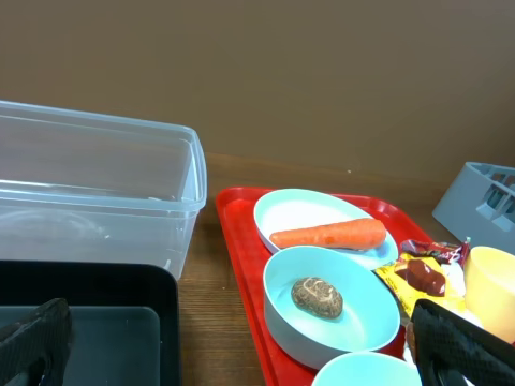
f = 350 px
- Hey, the gripper's getting a bit close to the light blue bowl near [327, 333] — which way should it scoot sideways to back off?
= left
- which way does the light blue bowl near [327, 333] need to move to get to the yellow wrapper? left or right?
= right
- which way vertically in the image should the gripper go to move toward the light blue bowl near [327, 333], down or up?
= down
